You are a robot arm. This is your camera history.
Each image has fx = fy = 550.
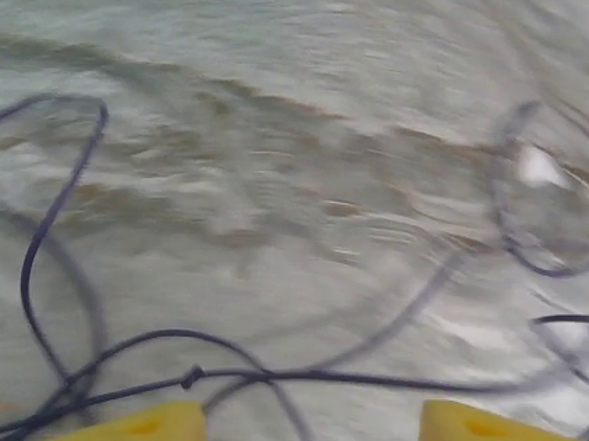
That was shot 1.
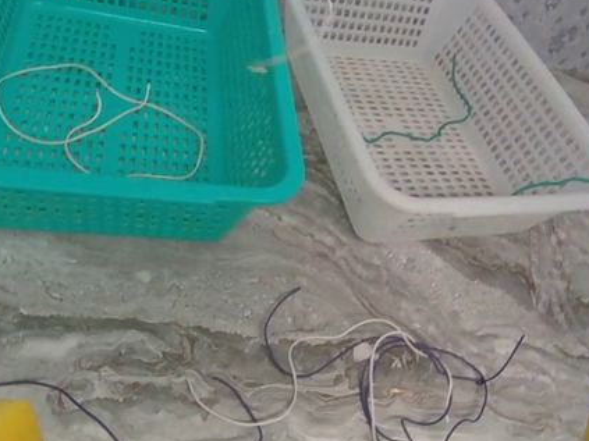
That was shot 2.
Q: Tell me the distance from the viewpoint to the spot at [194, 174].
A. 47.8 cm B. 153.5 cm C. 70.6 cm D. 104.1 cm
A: A.
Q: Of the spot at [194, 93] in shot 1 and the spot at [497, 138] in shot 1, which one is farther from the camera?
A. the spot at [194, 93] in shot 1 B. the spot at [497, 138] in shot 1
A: B.
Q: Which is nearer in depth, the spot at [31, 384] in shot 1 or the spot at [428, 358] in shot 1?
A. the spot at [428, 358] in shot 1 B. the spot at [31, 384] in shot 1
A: B.
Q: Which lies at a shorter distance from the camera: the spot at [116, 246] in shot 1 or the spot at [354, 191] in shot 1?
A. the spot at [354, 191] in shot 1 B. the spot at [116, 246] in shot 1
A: B.
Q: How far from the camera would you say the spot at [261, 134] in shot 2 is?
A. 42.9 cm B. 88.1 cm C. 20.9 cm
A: A.
